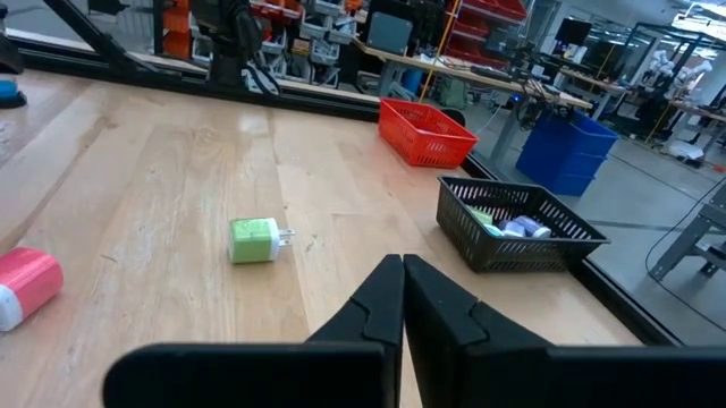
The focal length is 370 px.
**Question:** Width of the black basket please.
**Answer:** Looks like 16.6 cm.

